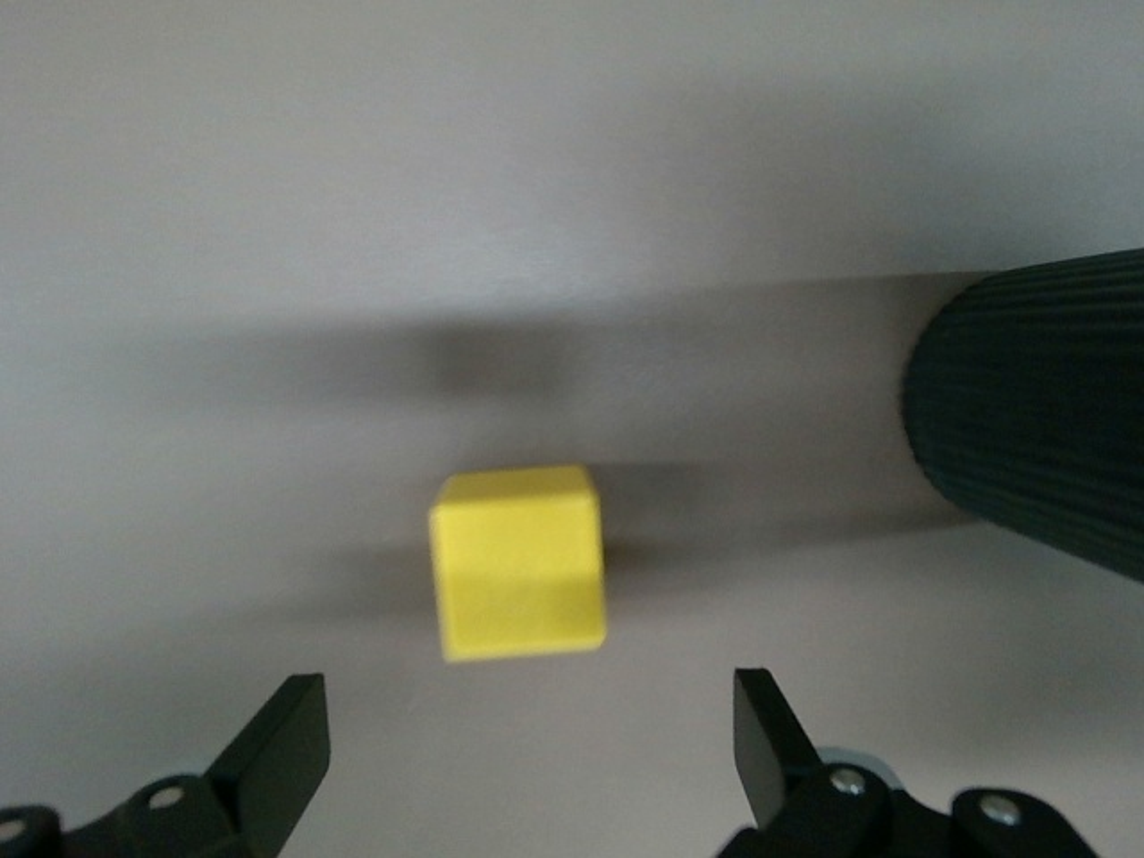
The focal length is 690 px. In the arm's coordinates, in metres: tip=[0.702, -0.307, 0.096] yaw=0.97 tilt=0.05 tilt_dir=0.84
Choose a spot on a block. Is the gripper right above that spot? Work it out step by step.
Block: at (519, 562)
Spot straight below the gripper: (532, 604)
Error right in the picture ~ -0.004 m
Error up in the picture ~ 0.014 m
Picture right, in the arm's axes = (cos(yaw), sin(yaw)) = (cos(0.97), sin(0.97)) = (0.565, 0.825)
Picture up, in the arm's axes = (-sin(yaw), cos(yaw)) = (-0.825, 0.565)
Move = error right * picture right + error up * picture up = -0.004 * (0.565, 0.825) + 0.014 * (-0.825, 0.565) = (-0.014, 0.005) m
Goal = tip + move = (0.702, -0.307) + (-0.014, 0.005) = (0.688, -0.302) m
Length of the move = sqrt((-0.014)**2 + 0.005**2) = 0.015 m
Lined up (within 0.02 m)? 0.015 < 0.02, so yes
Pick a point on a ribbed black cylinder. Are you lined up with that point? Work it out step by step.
Ribbed black cylinder: at (1046, 412)
Spot straight below the gripper: (532, 604)
Error right in the picture ~ 0.145 m
Error up in the picture ~ 0.059 m
Picture right, in the arm's axes = (cos(yaw), sin(yaw)) = (cos(0.97), sin(0.97)) = (0.565, 0.825)
Picture up, in the arm's axes = (-sin(yaw), cos(yaw)) = (-0.825, 0.565)
Move = error right * picture right + error up * picture up = 0.145 * (0.565, 0.825) + 0.059 * (-0.825, 0.565) = (0.033, 0.153) m
Goal = tip + move = (0.702, -0.307) + (0.033, 0.153) = (0.735, -0.154) m
Length of the move = sqrt(0.033**2 + 0.153**2) = 0.157 m
Lined up (within 0.02 m)? 0.157 >= 0.02, so no
